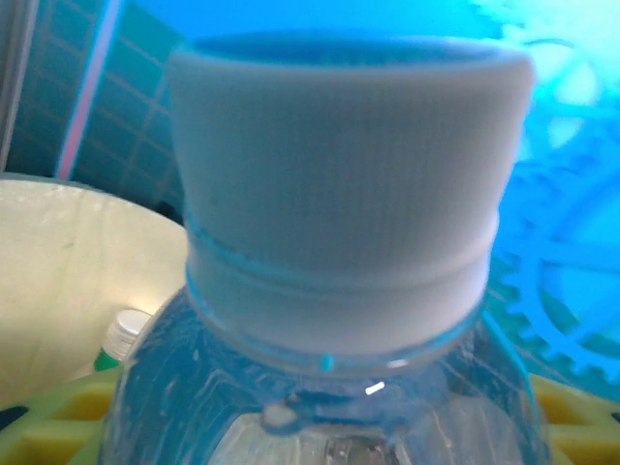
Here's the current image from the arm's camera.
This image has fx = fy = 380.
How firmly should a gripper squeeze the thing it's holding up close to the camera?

Gently, so its thin sides don't crumple.

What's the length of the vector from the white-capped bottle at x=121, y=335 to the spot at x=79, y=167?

7.4 inches

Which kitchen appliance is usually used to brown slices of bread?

A toaster

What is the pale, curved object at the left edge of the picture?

It looks like an open, cream-coloured bin or bucket.

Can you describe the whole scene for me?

A clear plastic bottle with a white cap fills the middle of the view, close to the camera, with yellow gripper parts on either side. Behind it are a bright blue backdrop with gear shapes on the right and a pale, open container on the left. Another bottle with a white cap and some green on it is visible by the container.

